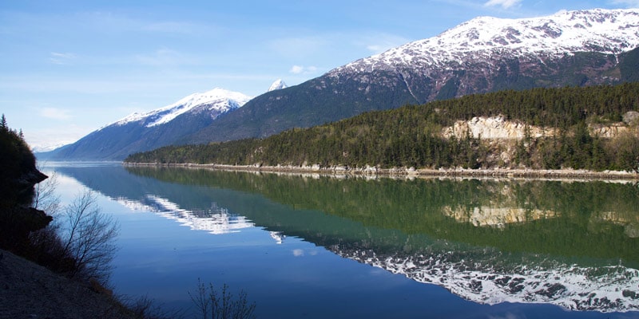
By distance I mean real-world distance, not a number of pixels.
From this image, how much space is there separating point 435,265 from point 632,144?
74.6m

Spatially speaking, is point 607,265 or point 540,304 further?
point 607,265

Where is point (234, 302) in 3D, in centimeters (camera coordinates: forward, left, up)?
(1495, 282, -476)

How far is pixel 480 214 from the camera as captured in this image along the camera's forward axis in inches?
1441

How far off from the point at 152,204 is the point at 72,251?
30.4 meters

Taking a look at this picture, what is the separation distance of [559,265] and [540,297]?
5364mm

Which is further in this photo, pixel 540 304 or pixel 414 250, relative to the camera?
pixel 414 250

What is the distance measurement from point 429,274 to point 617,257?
1019cm

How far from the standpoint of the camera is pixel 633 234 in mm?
26969

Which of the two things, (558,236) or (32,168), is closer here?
(558,236)

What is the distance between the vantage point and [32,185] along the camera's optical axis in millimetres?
59750

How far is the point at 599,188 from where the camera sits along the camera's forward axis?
56.9 m

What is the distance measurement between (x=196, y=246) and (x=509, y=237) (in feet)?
59.3

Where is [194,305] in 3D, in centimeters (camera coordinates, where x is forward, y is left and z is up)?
(1486, 412, -481)

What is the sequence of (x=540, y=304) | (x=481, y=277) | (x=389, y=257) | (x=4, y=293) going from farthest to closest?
1. (x=389, y=257)
2. (x=481, y=277)
3. (x=540, y=304)
4. (x=4, y=293)

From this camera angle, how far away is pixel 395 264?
795 inches

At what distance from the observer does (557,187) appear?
6147 centimetres

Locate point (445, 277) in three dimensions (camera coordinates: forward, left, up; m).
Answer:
(18.00, -5.03, -4.71)

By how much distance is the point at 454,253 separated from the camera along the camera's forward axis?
73.5 ft

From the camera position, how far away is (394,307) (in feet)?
48.0

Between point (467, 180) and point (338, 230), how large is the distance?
176ft

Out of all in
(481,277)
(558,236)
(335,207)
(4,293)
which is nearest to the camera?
(4,293)

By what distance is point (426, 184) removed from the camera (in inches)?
2736
